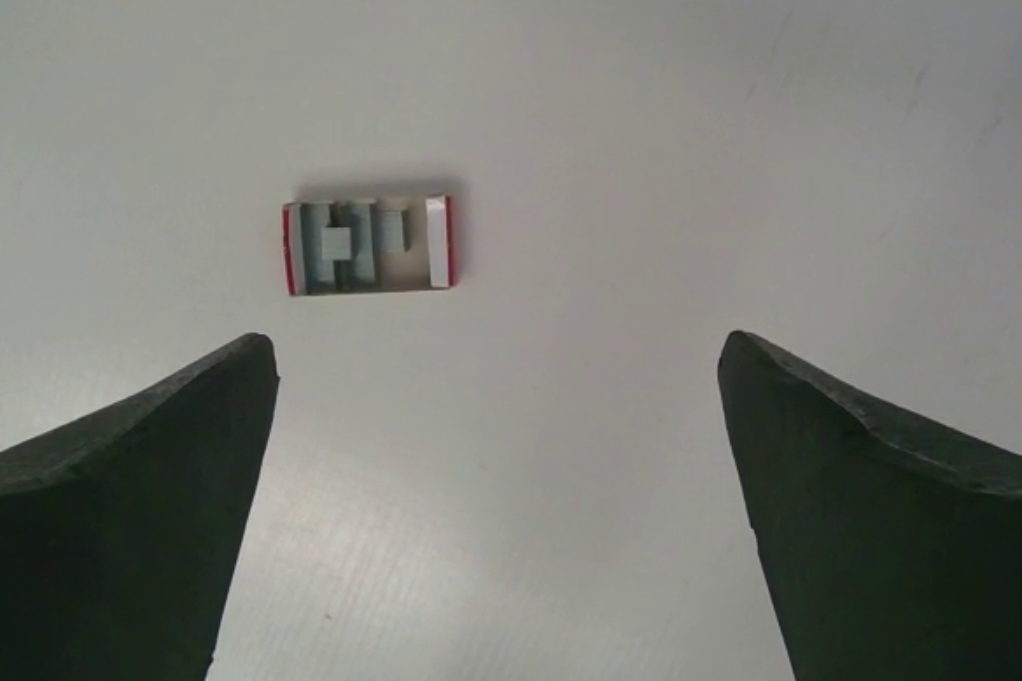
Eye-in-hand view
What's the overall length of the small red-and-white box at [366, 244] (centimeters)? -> 6.8 cm
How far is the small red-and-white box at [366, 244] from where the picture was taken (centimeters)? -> 30.5 cm
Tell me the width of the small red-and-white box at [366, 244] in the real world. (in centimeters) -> 3.8 cm
